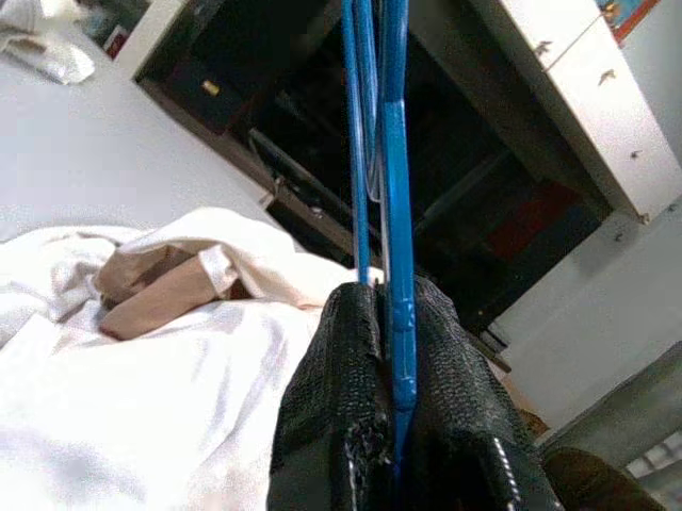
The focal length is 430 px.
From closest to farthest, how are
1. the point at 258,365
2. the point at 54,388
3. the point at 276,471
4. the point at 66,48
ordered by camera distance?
the point at 276,471 < the point at 54,388 < the point at 258,365 < the point at 66,48

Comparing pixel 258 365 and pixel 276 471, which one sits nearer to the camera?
pixel 276 471

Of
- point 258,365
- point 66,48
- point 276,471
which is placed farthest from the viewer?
point 66,48

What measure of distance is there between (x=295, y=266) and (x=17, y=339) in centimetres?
13.7

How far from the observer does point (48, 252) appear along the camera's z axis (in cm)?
30.7

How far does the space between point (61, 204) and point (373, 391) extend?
15.84 inches

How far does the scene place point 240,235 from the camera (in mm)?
236

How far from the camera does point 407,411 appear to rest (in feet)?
0.206

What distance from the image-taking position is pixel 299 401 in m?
0.064

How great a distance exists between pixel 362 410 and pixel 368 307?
0.077 ft

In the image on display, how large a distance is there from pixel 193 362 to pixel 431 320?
0.541 ft

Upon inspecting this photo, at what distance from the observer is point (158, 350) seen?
0.206m

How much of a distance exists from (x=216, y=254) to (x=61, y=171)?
284 mm

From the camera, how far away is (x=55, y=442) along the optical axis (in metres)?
0.169

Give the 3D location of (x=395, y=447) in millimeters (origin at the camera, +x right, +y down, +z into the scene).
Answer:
(8, 28, 62)

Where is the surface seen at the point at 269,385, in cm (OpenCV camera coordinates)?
(-3.6, 6.8, 21.7)

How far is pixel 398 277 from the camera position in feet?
0.213

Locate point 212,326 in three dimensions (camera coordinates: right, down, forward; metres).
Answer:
(-0.067, 0.039, 0.224)

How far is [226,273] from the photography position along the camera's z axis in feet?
0.773

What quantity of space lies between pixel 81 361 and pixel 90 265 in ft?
0.404

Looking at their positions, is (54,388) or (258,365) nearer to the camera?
(54,388)

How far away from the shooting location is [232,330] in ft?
0.738

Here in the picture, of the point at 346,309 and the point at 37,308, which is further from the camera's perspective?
the point at 37,308
